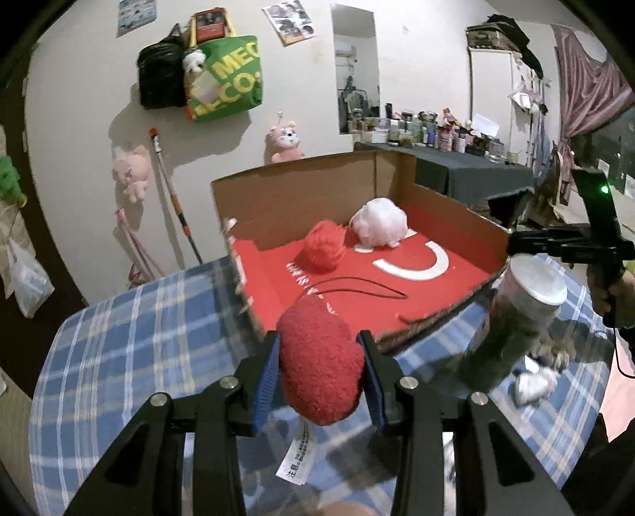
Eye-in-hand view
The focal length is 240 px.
The depth at the open cardboard box at (455,205) is 35cm.
Between the red knitted ball at (325,246) and the red plush heart at (319,367), the one that comes first in depth is the red plush heart.
The real-world distance between the red knitted ball at (325,246) and the white pompom at (379,227) is approximately 10cm.
Along the camera's viewing axis, the blue checked tablecloth at (130,337) is 25cm out.
Subtracting the depth of pixel (345,309) from that of the white pompom at (379,227) gives 8cm.
